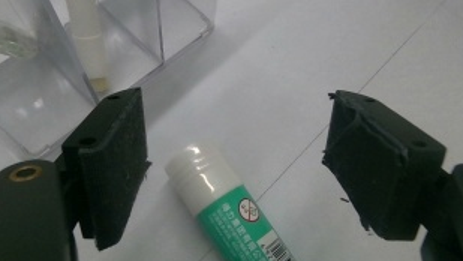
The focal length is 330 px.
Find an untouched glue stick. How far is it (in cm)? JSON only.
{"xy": [243, 239], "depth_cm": 12.5}
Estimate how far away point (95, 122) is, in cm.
9.0
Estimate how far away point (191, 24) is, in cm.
17.4
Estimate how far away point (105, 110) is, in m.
0.096
